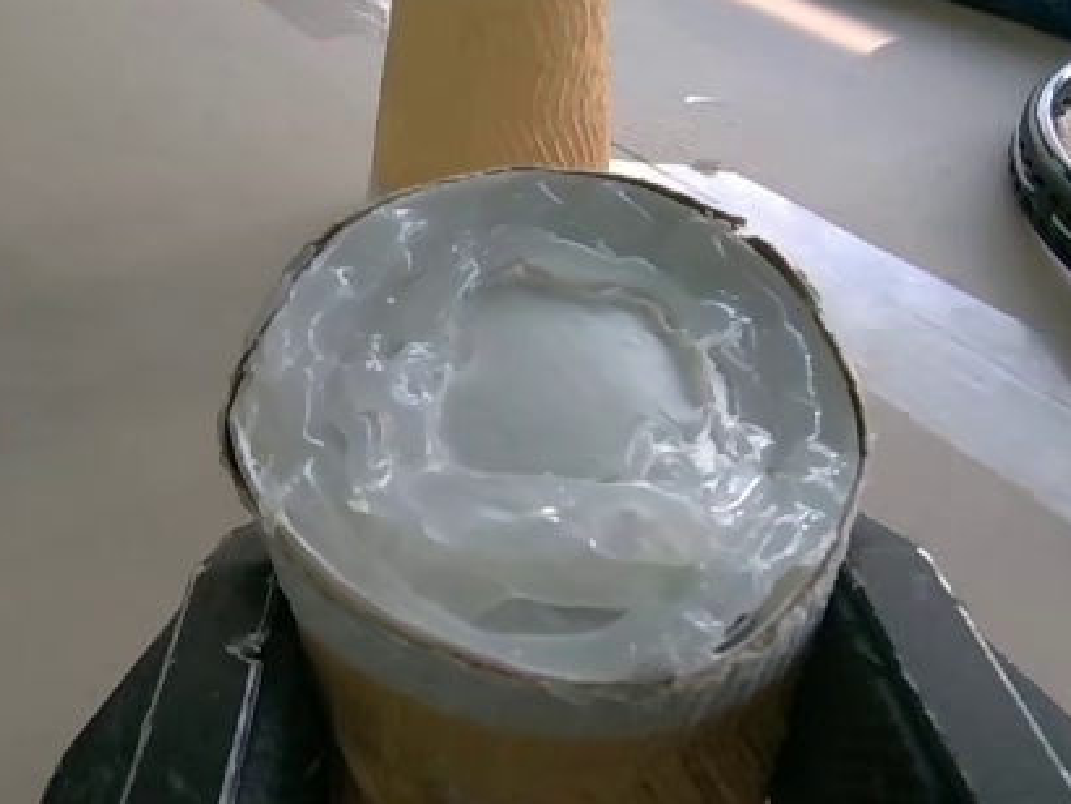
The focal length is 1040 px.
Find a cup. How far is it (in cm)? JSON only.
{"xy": [497, 71], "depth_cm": 23.5}
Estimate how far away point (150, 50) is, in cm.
39.6
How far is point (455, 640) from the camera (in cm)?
6.1
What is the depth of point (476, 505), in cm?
6.8
